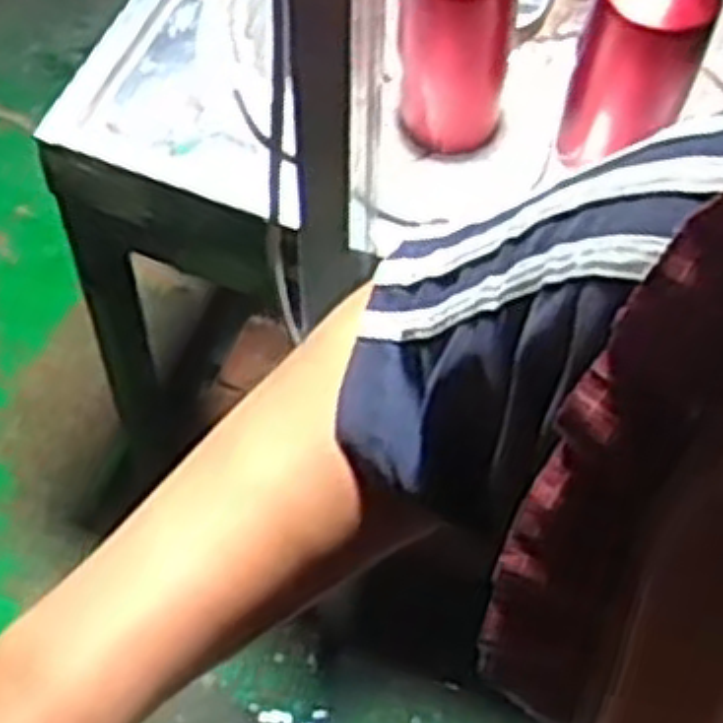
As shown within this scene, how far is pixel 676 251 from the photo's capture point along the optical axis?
23.8 centimetres

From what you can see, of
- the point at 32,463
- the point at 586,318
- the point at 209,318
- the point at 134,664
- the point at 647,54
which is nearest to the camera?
the point at 586,318

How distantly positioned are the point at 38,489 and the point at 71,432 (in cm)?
8.4

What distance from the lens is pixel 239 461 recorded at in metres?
0.440

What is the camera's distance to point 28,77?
6.028 ft

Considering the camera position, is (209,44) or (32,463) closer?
(209,44)

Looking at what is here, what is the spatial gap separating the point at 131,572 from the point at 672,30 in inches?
21.44

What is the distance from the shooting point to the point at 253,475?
43.8cm

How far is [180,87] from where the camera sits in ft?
3.226

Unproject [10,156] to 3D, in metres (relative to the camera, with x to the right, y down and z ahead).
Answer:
(-0.493, -0.287, 1.771)

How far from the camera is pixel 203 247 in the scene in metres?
0.985

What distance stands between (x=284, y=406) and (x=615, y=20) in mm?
484

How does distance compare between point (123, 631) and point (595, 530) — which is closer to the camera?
point (595, 530)

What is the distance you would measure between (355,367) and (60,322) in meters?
1.308

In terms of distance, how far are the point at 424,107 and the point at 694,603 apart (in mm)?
708

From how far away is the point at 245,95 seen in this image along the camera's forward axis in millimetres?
963

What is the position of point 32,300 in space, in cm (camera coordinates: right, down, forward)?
(-43.5, -8.0, 168.3)

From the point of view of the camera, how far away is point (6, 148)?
1.784 meters

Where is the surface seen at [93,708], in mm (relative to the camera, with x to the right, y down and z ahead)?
(-82, 105, 399)

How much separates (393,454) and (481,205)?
1.791ft

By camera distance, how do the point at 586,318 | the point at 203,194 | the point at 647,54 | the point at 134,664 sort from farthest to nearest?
the point at 203,194, the point at 647,54, the point at 134,664, the point at 586,318

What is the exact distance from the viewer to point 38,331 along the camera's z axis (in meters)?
1.672
